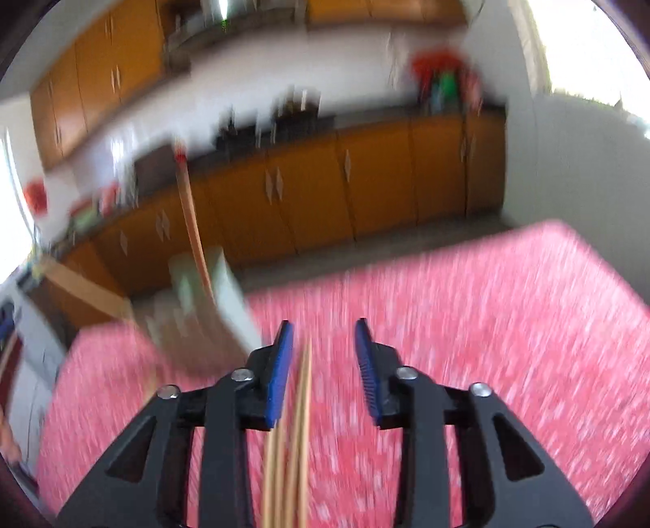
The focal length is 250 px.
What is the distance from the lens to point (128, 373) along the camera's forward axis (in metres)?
0.313

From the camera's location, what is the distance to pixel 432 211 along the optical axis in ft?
4.828

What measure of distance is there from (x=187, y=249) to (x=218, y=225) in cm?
29.3

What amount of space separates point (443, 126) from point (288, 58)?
1.143 metres

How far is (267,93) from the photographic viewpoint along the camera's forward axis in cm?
143.8

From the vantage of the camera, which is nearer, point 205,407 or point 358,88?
point 205,407

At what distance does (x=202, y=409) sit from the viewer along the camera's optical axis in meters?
0.064

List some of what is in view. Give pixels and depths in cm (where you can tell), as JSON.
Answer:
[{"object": "chopstick", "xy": [190, 219]}, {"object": "holder", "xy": [211, 300], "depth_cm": 19.8}]

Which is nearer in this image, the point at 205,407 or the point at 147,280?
the point at 205,407

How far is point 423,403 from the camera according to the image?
0.063 metres

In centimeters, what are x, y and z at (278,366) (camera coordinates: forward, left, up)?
(8.7, 1.7, -3.8)

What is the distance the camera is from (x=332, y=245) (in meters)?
1.545

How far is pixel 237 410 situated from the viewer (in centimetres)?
6.3

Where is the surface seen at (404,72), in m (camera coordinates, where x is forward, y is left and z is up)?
(1.409, -0.606, 1.449)

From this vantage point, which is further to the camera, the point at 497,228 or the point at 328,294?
the point at 497,228

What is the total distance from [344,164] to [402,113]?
59.6 centimetres

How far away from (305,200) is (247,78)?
41.19 inches

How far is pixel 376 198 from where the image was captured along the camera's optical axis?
1393 millimetres
